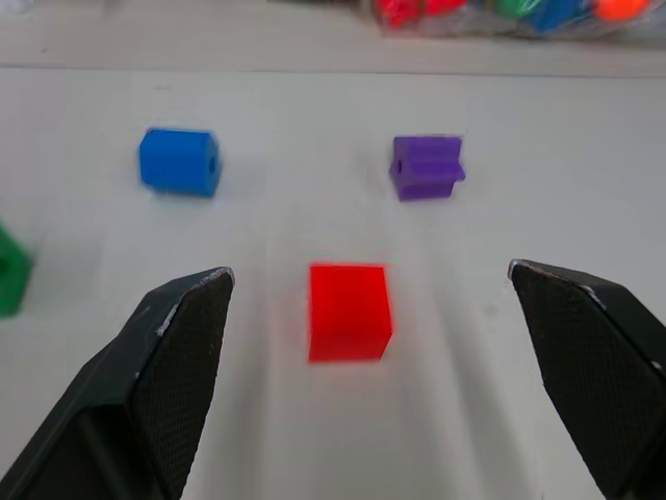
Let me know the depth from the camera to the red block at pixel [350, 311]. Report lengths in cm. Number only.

15.2

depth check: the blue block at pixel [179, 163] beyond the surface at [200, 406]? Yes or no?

Yes

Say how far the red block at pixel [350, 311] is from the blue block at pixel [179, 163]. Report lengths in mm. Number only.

113

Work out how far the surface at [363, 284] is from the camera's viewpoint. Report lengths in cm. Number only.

15.9

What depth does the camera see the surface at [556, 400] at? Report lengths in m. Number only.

0.083

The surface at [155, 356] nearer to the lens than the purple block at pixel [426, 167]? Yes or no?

Yes

